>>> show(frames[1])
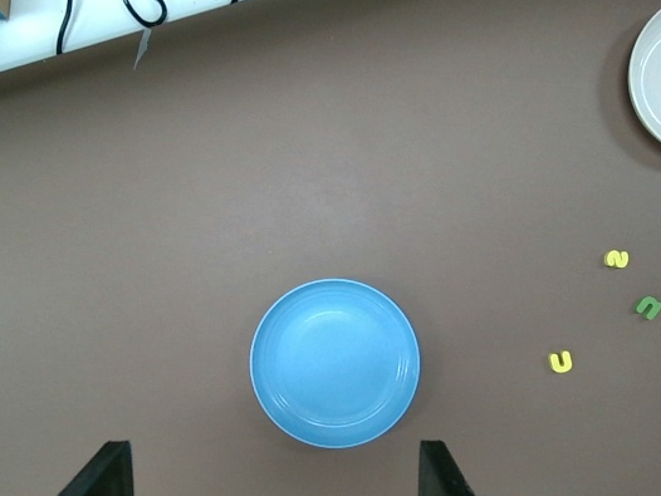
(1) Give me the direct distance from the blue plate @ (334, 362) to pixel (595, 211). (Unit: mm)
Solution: About 360 mm.
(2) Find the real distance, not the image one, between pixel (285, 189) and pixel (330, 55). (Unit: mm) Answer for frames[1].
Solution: About 173 mm.
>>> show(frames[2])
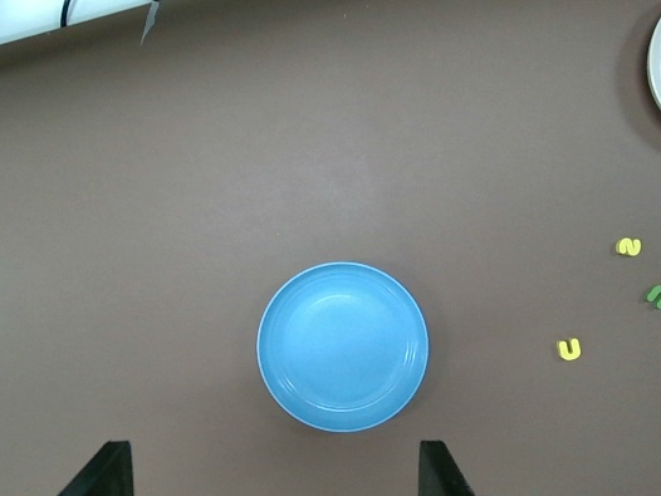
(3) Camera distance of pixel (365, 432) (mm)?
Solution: About 577 mm.
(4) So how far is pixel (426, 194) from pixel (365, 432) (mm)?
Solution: About 293 mm.
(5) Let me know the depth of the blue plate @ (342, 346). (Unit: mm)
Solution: About 573 mm.
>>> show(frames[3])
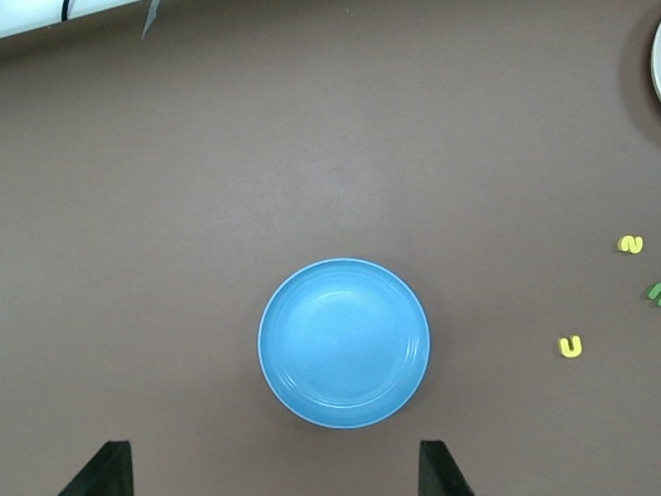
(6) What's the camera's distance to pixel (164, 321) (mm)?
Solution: About 575 mm.
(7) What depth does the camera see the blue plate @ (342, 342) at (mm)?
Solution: About 573 mm.
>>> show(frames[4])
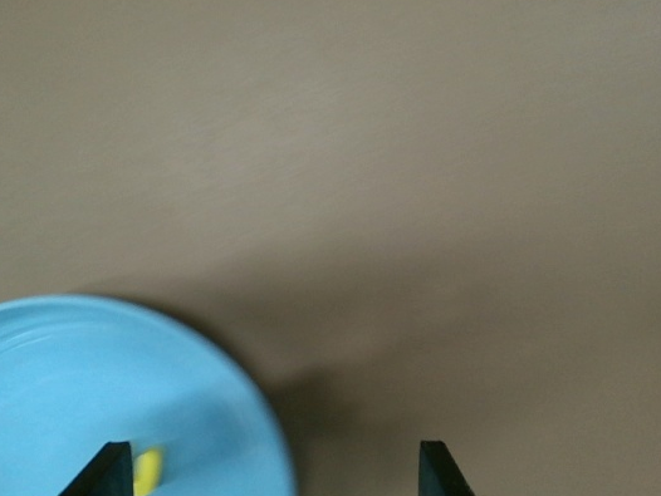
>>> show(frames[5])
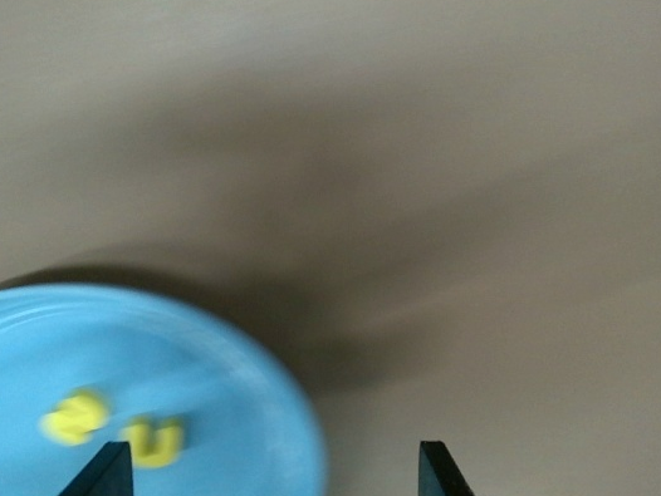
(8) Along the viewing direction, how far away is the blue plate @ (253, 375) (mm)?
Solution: About 204 mm.
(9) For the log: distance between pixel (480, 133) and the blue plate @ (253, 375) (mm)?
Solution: About 136 mm.
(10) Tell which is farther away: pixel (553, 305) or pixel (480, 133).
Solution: Pixel (553, 305).
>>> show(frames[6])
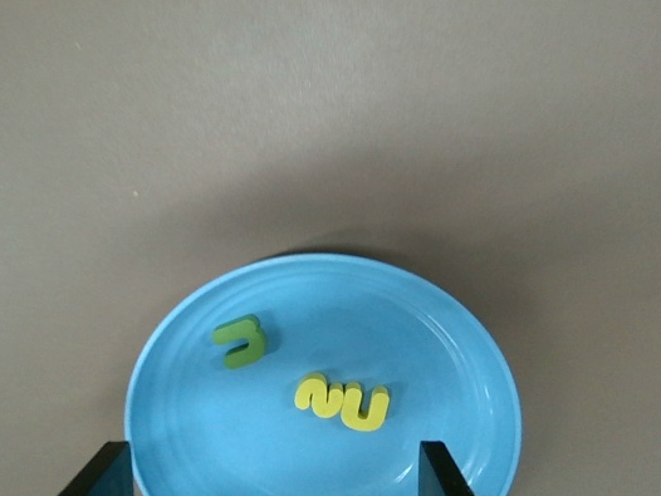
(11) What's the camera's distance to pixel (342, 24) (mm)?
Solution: About 216 mm.
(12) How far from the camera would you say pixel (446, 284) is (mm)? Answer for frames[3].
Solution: About 583 mm.
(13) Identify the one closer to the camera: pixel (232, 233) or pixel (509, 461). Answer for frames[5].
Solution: Pixel (232, 233).
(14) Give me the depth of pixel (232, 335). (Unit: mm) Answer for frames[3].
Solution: About 576 mm.
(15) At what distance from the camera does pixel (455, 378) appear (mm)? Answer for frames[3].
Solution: About 581 mm.
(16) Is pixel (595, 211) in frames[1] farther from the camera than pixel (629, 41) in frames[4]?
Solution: Yes.
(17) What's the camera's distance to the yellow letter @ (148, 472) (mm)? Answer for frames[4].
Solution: About 220 mm.
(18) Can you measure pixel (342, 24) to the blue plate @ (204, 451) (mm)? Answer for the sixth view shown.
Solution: About 224 mm.
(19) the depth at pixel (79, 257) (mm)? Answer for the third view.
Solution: About 574 mm.
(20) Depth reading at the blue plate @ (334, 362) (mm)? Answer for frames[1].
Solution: About 576 mm.
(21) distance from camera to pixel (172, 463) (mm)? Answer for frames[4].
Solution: About 225 mm.
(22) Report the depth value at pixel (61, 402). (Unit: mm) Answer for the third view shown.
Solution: About 570 mm.
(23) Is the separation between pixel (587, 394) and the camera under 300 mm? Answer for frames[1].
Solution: No.
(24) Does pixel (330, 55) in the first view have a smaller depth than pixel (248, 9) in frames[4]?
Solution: No.
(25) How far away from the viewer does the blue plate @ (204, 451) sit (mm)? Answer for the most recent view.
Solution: About 256 mm.
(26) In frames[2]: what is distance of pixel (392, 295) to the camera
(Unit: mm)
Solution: About 570 mm.
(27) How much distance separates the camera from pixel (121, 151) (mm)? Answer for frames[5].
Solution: About 178 mm.
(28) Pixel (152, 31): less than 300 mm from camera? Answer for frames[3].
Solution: No.
